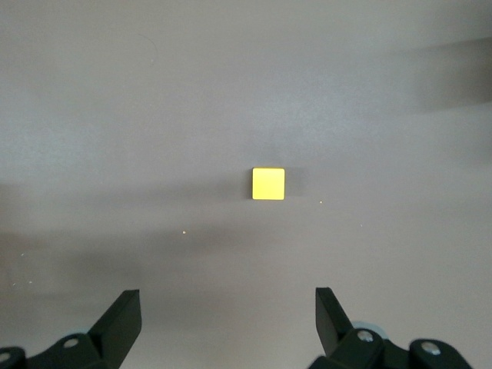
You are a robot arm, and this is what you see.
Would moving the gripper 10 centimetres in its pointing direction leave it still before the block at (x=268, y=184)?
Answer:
yes
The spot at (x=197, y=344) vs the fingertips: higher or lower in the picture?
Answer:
lower
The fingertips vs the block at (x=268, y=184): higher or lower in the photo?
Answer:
lower
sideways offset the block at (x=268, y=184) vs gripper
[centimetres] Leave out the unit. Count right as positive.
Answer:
4.6
